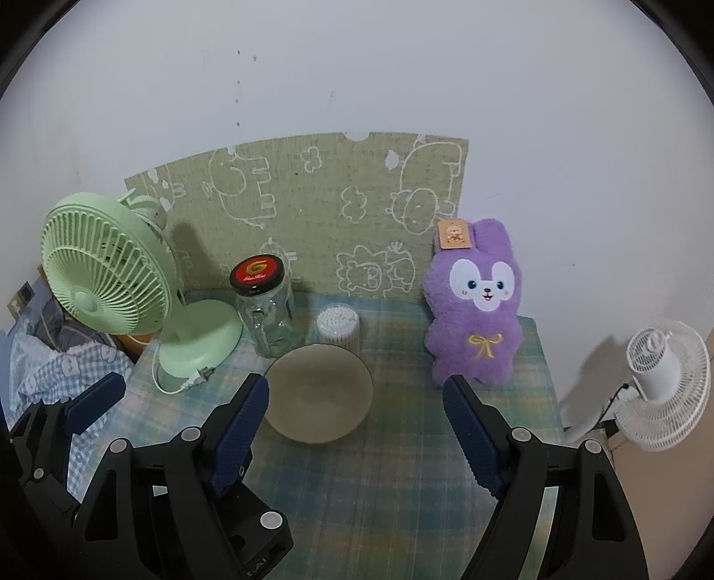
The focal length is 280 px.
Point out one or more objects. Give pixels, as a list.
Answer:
- white fan [665, 384]

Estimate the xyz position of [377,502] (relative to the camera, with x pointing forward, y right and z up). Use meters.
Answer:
(0.246, 0.024, -0.216)

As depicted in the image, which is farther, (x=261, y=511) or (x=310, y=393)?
(x=310, y=393)

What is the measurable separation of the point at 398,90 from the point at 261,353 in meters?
0.400

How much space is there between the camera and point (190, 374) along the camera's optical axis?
1.211 ft

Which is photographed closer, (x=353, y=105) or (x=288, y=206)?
(x=353, y=105)

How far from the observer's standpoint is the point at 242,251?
0.447m

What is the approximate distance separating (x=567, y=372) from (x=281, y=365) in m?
0.694

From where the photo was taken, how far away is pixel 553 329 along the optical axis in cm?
45.8

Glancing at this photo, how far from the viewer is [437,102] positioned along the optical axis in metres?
0.251

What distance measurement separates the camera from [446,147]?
11.40 inches

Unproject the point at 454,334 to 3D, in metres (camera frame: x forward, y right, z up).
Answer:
(0.322, 0.121, -0.035)

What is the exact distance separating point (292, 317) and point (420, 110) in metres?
0.315

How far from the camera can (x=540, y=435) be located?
27.5 cm

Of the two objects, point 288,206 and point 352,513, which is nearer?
point 352,513

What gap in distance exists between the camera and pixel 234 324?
1.440 ft

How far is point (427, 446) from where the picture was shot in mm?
291

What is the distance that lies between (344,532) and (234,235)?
1.502 ft
